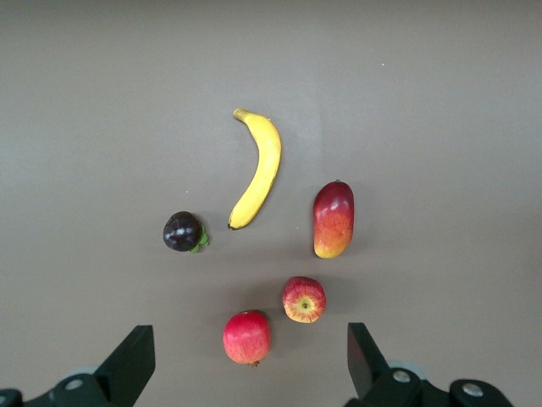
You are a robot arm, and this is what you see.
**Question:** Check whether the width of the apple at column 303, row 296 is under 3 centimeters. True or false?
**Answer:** False.

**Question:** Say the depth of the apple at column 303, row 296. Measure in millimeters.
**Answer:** Looks like 494 millimeters.

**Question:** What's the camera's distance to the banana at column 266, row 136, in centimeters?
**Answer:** I'd say 50.3 centimeters.

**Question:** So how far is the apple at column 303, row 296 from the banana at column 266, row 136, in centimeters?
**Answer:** Best guess: 24.9 centimeters.

